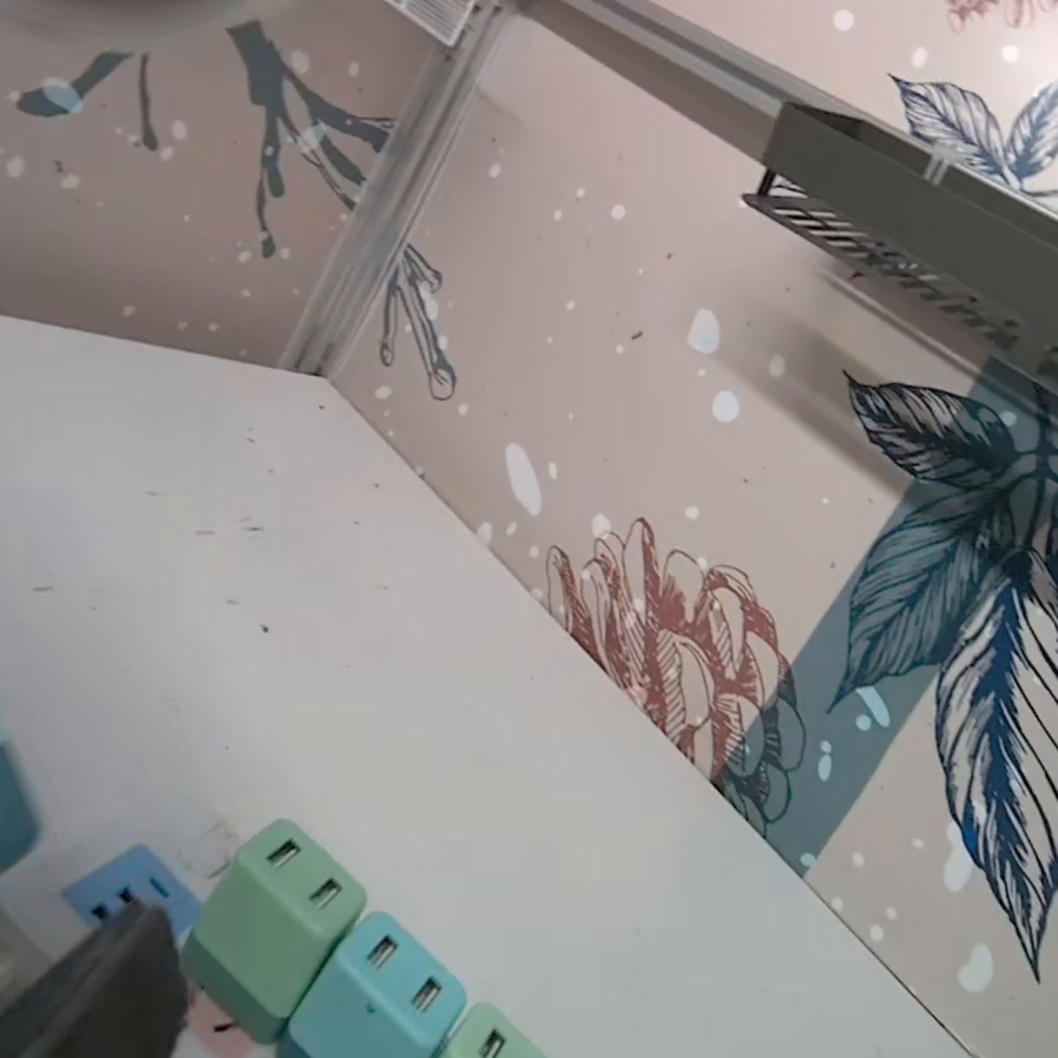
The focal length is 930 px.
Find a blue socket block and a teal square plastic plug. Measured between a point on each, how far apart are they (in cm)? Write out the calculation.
Blue socket block: pixel (380, 1007), depth ~ 26.7 cm
Teal square plastic plug: pixel (288, 898), depth ~ 28.0 cm
Offset across the image ~ 3.9 cm
Depth offset = 28.0 - 26.7 = 1.3 cm
Distance = sqrt(offset across the image**2 + depth offset**2) = sqrt(3.9**2 + 1.3**2) = 4.1 cm
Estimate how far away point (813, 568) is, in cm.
68.4
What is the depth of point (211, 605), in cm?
51.0
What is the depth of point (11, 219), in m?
0.695
